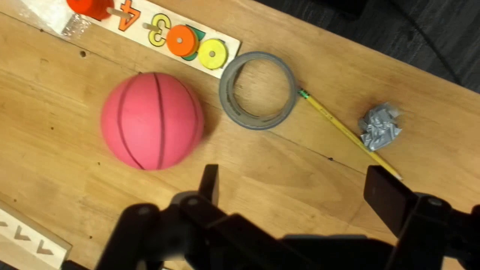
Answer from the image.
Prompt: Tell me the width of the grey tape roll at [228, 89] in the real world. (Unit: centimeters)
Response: 9.0 centimeters

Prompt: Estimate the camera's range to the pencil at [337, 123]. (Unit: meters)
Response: 0.351 meters

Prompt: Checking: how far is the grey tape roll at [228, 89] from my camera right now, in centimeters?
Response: 34.4 centimeters

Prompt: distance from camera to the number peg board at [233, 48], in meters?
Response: 0.345 meters

